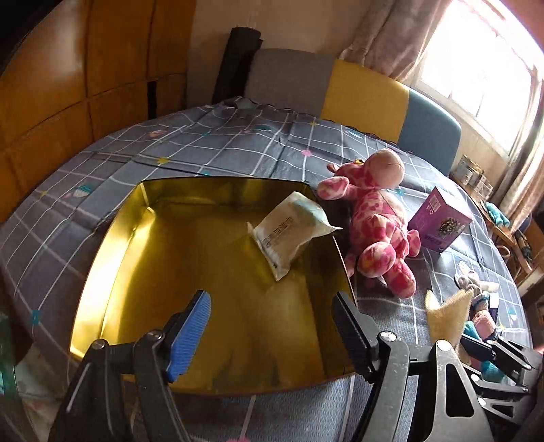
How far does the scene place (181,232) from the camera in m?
0.284

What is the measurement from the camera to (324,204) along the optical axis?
1.245 feet

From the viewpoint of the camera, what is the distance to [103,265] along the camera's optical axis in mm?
188

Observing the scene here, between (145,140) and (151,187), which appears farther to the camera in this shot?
(145,140)

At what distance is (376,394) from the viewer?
0.046 metres

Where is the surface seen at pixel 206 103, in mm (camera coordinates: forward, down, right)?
(1087, -849, -407)

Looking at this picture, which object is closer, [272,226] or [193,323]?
[193,323]

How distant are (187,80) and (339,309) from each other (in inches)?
58.72

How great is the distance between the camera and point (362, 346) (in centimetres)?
7.2

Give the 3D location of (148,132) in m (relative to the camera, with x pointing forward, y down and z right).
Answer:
(0.527, -0.339, -0.394)

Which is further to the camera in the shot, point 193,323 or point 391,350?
point 193,323

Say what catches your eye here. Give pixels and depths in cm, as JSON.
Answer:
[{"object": "gold-lined open box", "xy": [112, 245], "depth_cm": 21.2}, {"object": "white soft packet", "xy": [289, 231], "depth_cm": 25.6}, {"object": "pink spotted plush animal", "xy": [377, 218], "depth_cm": 24.2}]

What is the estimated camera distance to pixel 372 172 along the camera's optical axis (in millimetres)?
327

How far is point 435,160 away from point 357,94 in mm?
508

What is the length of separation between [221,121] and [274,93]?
33.9cm

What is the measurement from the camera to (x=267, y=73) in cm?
74.7

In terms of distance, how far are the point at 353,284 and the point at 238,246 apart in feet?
0.549

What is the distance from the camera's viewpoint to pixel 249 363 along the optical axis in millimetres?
182
